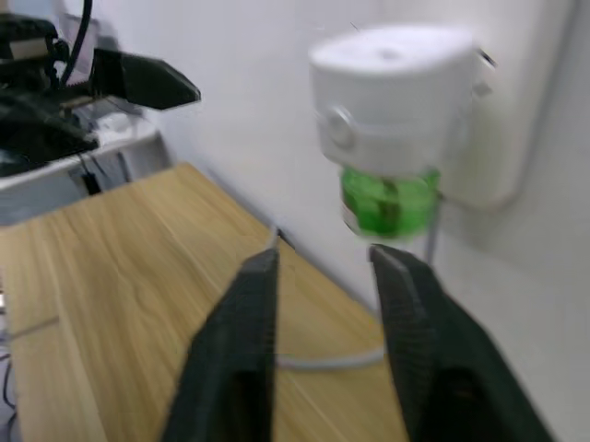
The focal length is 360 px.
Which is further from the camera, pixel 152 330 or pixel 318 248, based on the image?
pixel 318 248

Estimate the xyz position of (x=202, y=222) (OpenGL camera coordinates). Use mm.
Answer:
(-125, -5, -485)

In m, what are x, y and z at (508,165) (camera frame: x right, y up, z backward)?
(0.107, 0.027, -0.178)

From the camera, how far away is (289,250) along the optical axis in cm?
43.0

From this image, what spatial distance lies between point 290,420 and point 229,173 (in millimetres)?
398

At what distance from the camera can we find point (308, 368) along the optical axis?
0.986 ft

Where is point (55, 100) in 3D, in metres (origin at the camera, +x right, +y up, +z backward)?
(-0.136, 0.067, -0.202)

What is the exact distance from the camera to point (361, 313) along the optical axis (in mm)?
349

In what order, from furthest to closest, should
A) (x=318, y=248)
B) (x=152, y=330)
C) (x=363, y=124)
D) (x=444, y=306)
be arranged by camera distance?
(x=318, y=248) → (x=152, y=330) → (x=363, y=124) → (x=444, y=306)

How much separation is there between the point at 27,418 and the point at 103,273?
163 millimetres

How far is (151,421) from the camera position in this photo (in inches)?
10.75

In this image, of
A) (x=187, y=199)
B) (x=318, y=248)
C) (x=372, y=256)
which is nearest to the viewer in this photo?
(x=372, y=256)

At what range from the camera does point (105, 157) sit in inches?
30.66

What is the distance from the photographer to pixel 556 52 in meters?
0.14

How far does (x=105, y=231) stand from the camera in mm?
481

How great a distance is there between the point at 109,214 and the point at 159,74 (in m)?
0.36

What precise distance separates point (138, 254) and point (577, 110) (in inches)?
17.05

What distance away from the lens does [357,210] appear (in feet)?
0.57

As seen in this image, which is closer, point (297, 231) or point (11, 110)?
point (11, 110)

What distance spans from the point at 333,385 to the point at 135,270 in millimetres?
261

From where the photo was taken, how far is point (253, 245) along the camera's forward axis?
438 millimetres

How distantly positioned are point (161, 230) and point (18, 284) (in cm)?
16.7

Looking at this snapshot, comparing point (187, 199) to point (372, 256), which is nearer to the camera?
point (372, 256)
